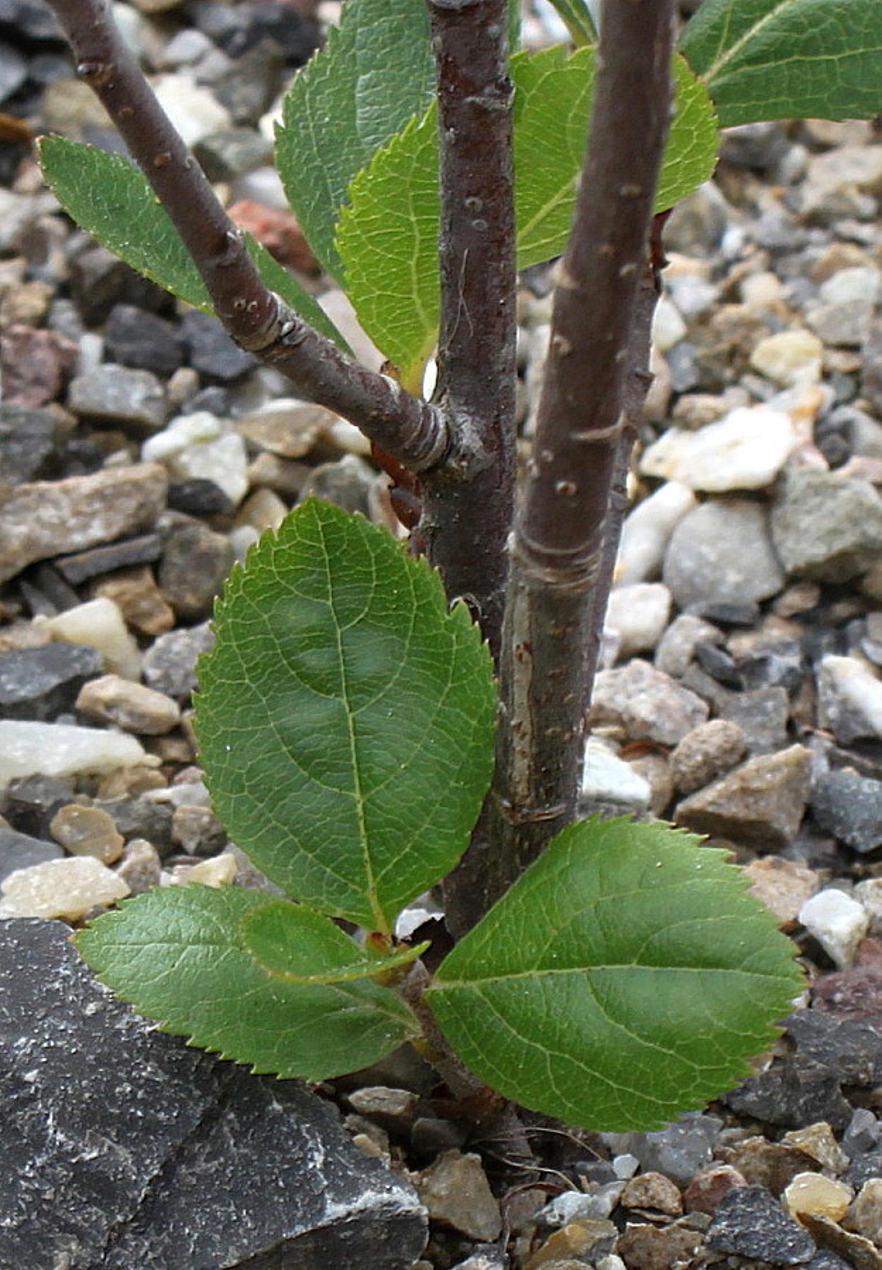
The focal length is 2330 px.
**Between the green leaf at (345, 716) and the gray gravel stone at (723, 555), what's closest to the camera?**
The green leaf is closer to the camera.

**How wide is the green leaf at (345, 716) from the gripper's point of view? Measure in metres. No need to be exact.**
Something like 0.03 m.

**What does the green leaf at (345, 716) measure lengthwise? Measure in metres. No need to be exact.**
Looks like 0.04 m.

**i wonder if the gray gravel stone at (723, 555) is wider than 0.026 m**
no

